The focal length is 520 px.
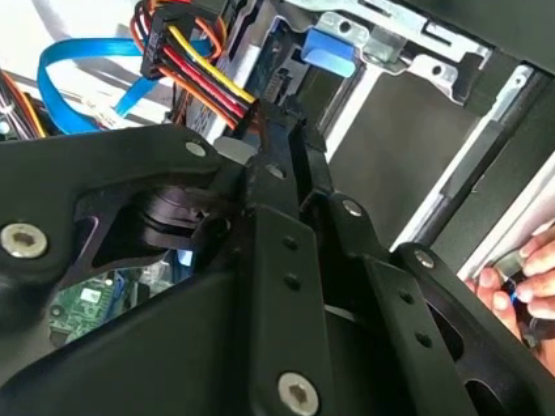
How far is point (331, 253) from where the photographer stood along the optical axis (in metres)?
0.120

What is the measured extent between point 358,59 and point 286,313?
0.112m

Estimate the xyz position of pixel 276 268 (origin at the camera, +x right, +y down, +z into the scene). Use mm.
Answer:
(0, 10, 88)

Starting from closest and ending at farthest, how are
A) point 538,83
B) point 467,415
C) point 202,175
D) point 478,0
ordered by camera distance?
point 467,415
point 202,175
point 478,0
point 538,83

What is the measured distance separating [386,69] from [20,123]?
18.0 cm

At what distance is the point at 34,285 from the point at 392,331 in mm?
56

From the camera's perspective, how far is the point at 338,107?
18.1 cm

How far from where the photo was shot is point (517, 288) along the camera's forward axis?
435mm

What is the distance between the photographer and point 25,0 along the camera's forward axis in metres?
0.279

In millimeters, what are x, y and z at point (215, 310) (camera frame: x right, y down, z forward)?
(-10, 16, 83)

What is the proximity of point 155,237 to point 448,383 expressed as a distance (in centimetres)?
6.4

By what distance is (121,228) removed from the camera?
108 mm

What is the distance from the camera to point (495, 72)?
0.539 feet

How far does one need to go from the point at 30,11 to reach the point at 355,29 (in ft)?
0.709

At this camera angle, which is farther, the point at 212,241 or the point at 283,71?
the point at 283,71

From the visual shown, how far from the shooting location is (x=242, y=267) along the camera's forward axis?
0.091m

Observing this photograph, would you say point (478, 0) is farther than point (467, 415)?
Yes

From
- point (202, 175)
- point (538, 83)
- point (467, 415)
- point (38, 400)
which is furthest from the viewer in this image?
point (538, 83)

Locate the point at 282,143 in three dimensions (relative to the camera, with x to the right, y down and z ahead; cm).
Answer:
(0.1, -1.8, 14.2)

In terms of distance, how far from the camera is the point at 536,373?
102 mm

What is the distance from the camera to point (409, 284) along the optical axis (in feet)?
0.344

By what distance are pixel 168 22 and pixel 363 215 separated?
8.3 centimetres

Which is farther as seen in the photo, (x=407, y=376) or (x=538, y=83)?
(x=538, y=83)
